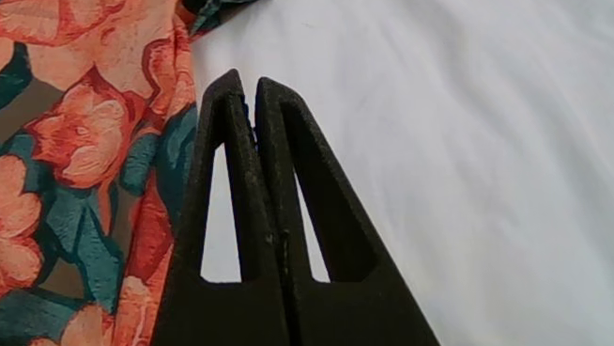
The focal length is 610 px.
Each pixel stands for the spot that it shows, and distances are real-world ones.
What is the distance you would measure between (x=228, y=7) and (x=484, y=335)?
23.8cm

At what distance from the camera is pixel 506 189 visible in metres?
0.339

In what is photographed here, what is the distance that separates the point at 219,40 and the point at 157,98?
66 millimetres

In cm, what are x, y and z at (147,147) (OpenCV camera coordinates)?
(-8.5, -1.4, 31.3)

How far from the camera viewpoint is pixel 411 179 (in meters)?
0.335

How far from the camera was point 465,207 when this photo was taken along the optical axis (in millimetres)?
331

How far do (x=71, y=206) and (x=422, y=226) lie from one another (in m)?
0.181

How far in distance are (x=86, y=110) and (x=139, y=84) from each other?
0.034 meters

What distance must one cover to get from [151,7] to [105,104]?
6.5 cm

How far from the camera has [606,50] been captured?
393 mm

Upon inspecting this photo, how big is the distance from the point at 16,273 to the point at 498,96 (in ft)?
0.923

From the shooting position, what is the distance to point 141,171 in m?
0.304

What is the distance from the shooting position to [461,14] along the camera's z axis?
39.3 cm

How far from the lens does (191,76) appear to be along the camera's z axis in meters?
0.333

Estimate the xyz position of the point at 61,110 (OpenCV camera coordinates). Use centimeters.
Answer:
(-14.1, -3.5, 32.7)

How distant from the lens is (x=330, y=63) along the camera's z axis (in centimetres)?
36.8

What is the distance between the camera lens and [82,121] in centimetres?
32.5

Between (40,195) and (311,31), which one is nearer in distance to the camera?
(40,195)

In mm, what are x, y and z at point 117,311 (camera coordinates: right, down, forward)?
(-89, 65, 276)
